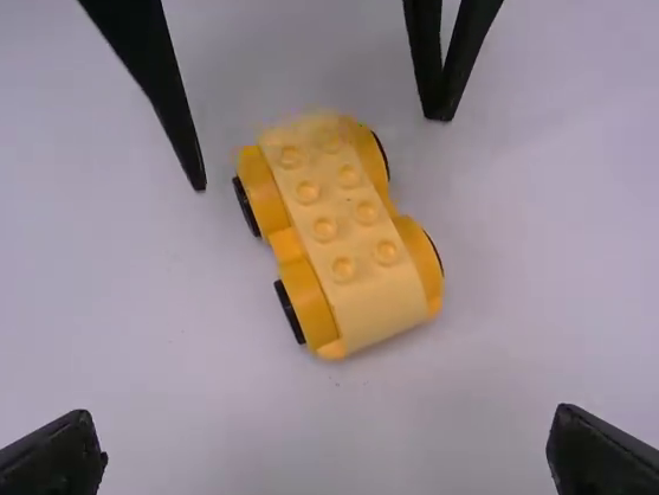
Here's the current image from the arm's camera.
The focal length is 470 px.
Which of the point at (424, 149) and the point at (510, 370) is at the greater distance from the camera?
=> point at (424, 149)
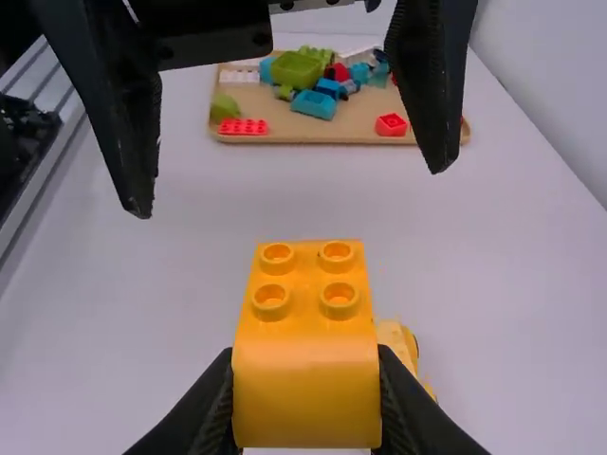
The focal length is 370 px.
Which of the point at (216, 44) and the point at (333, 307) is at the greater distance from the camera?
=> point at (216, 44)
